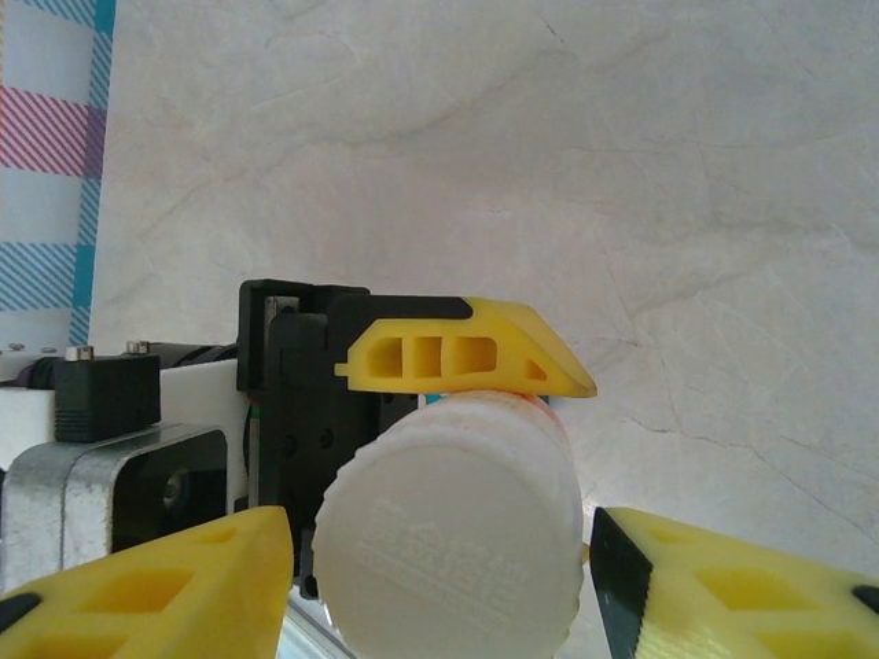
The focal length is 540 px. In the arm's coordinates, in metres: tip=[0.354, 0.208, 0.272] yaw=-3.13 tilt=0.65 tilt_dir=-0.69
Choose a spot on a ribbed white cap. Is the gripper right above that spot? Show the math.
Ribbed white cap: at (447, 536)
Going straight down, the gripper lands at: (441, 534)
Offset right in the image ~ 0.007 m
Offset up in the image ~ 0.005 m
Image right, in the arm's axes = (cos(yaw), sin(yaw)) = (cos(-3.13), sin(-3.13)) = (-1.000, -0.012)
Image up, in the arm's axes = (-sin(yaw), cos(yaw)) = (0.012, -1.000)
Move = offset right * image right + offset up * image up = 0.007 * (-1.000, -0.012) + 0.005 * (0.012, -1.000) = (-0.007, -0.005) m
Goal = tip + move = (0.354, 0.208) + (-0.007, -0.005) = (0.347, 0.203) m
Length of the move = sqrt((-0.007)**2 + (-0.005)**2) = 0.009 m
Lined up (within 0.02 m)? 0.009 < 0.02, so yes
